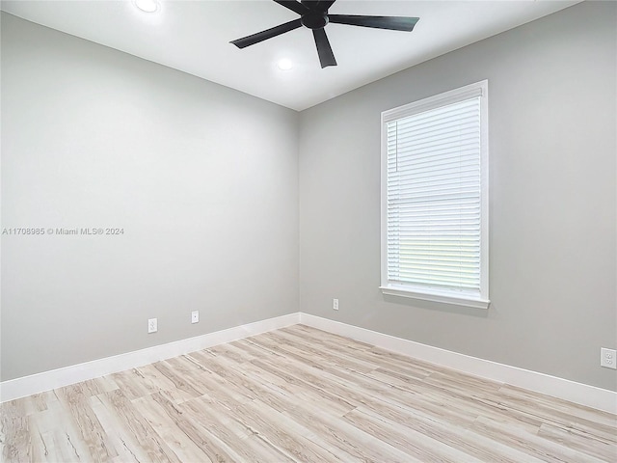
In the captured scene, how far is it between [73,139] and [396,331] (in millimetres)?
3406

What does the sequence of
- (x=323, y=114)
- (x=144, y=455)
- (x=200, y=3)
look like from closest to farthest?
(x=144, y=455) < (x=200, y=3) < (x=323, y=114)

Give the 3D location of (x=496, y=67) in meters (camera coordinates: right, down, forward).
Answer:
(1.55, -1.36, 2.78)

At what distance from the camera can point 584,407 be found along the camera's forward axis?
2.31 metres

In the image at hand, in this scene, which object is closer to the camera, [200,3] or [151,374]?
[200,3]

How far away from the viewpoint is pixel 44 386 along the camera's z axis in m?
2.59

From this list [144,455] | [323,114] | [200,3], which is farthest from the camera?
[323,114]

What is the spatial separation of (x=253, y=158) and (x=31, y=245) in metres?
2.30

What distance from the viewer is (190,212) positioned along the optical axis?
3.49 metres

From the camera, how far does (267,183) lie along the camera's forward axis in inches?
166

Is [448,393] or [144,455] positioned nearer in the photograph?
[144,455]

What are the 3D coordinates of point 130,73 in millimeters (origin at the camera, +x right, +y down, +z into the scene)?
(-1632, -1446, 3088)

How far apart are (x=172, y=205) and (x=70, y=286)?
110 cm

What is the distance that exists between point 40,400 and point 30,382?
0.19 metres

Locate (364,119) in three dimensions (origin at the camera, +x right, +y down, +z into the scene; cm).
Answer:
(63, -126, 377)

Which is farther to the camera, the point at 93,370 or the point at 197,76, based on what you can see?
the point at 197,76

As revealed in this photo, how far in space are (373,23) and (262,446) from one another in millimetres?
2660

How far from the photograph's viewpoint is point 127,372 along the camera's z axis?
2951 mm

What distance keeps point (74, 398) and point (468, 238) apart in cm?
335

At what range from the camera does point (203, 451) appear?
1.88m

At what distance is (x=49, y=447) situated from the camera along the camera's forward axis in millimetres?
1923

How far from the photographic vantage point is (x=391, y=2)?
2.38 m

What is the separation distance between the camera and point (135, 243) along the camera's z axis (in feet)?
10.2
